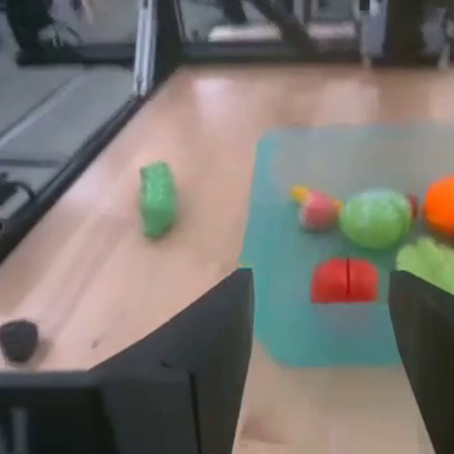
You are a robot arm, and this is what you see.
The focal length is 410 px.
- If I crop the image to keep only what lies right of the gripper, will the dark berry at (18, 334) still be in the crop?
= no
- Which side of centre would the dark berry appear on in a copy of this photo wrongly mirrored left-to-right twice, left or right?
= left
